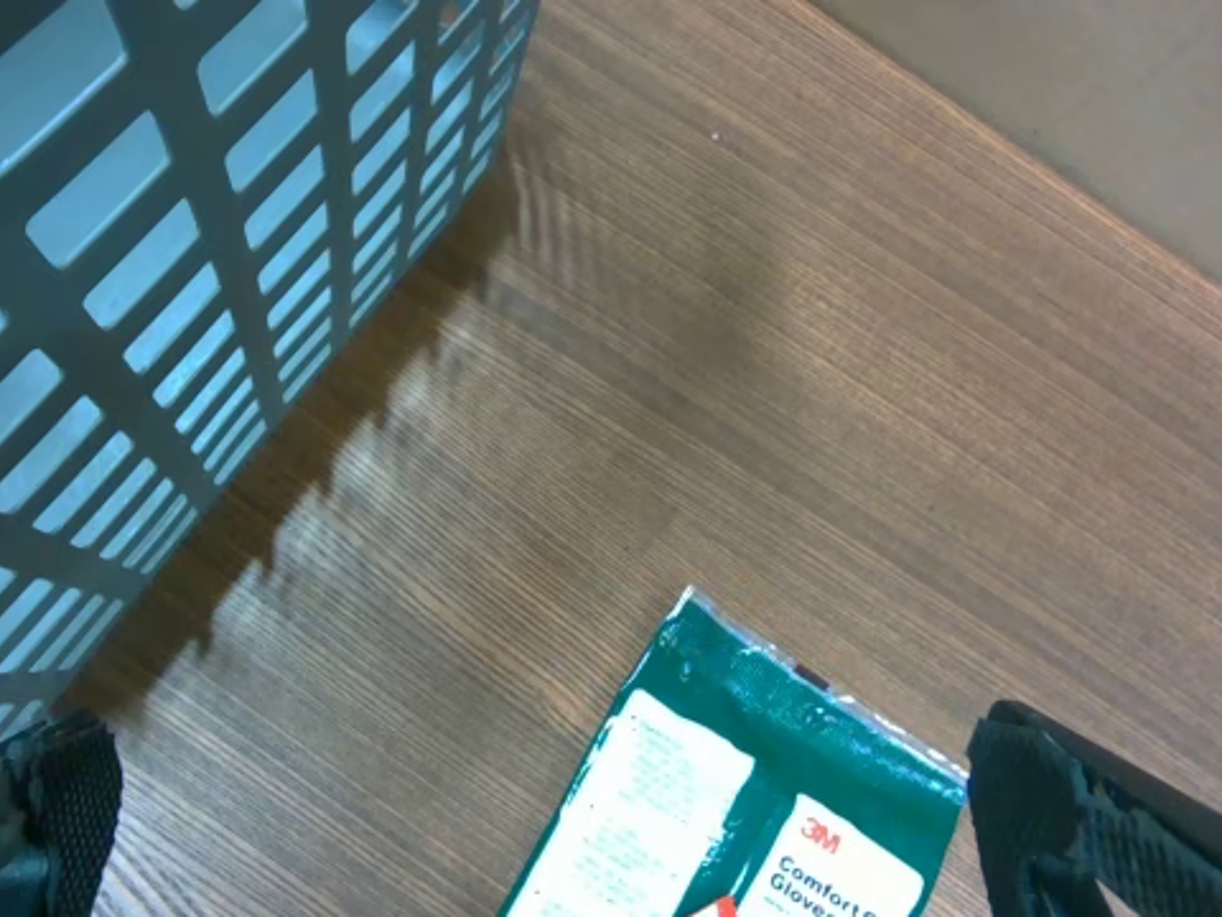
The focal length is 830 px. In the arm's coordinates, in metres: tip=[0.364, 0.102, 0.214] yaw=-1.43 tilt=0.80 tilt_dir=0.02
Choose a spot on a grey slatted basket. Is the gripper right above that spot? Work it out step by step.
Grey slatted basket: pixel (92, 202)
Spot straight below the gripper: (467, 746)
Offset right in the picture: about -0.070 m
Offset up in the picture: about 0.080 m
Picture right, in the arm's axes = (cos(yaw), sin(yaw)) = (cos(-1.43), sin(-1.43)) = (0.140, -0.990)
Picture up, in the arm's axes = (-sin(yaw), cos(yaw)) = (0.990, 0.140)
Move = offset right * picture right + offset up * picture up = -0.070 * (0.140, -0.990) + 0.080 * (0.990, 0.140) = (0.069, 0.081) m
Goal = tip + move = (0.364, 0.102) + (0.069, 0.081) = (0.433, 0.183) m
Distance to move = sqrt(0.069^2 + 0.081^2) = 0.106 m
Lined up (within 0.02 m)? 0.106 >= 0.02, so no
